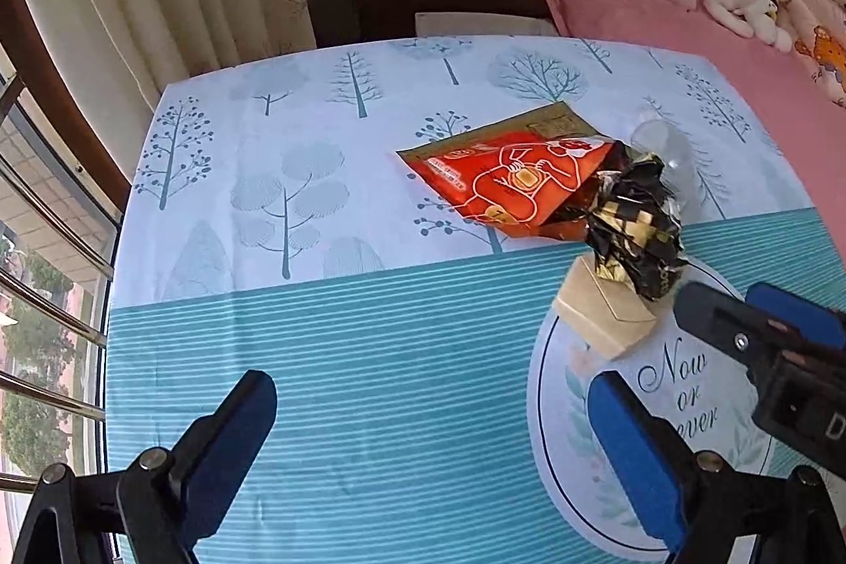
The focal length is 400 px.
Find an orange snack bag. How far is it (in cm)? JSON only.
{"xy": [511, 177], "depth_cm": 23.5}
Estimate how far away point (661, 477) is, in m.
0.067
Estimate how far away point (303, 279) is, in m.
0.228
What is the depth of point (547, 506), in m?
0.175
